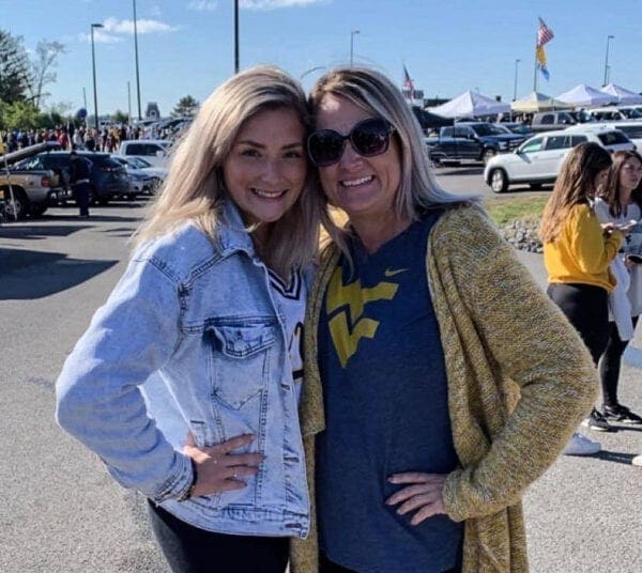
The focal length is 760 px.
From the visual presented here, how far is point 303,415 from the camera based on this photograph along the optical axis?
1.82 meters

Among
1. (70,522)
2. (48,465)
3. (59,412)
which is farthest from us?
(48,465)

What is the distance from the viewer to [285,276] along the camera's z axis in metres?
1.88

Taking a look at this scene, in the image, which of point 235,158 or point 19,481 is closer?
point 235,158

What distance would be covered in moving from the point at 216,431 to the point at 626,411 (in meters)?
4.19

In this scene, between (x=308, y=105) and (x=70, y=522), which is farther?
(x=70, y=522)

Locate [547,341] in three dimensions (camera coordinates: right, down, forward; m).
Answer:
(0.48, 0.12, 1.61)

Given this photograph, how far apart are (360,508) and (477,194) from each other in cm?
83

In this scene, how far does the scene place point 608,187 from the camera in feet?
17.1

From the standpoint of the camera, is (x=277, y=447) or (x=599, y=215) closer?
(x=277, y=447)

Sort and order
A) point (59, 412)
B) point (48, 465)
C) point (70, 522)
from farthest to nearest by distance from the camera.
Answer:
point (48, 465), point (70, 522), point (59, 412)

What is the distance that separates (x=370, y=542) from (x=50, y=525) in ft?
8.03

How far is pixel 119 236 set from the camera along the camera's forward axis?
15.4 metres

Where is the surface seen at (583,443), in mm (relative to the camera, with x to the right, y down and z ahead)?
(1591, 949, 4602)

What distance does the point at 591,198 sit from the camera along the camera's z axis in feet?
15.5

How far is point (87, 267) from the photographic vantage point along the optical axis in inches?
467

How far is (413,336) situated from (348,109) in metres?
0.57

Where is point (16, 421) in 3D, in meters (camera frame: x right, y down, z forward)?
(-2.04, 0.91, 5.10)

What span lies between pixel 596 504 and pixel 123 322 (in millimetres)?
3185

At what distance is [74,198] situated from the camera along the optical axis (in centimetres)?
1973

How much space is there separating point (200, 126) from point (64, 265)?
11.0 m

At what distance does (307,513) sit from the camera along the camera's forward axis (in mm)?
1796

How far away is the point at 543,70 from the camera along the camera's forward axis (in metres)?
36.2
